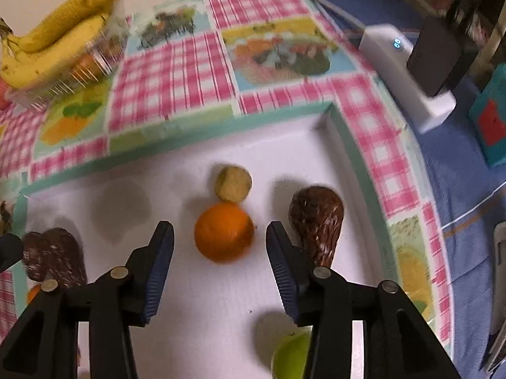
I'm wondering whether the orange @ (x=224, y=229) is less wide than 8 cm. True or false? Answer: true
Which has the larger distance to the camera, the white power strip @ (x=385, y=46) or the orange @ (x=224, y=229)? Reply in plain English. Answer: The white power strip, it's more distant.
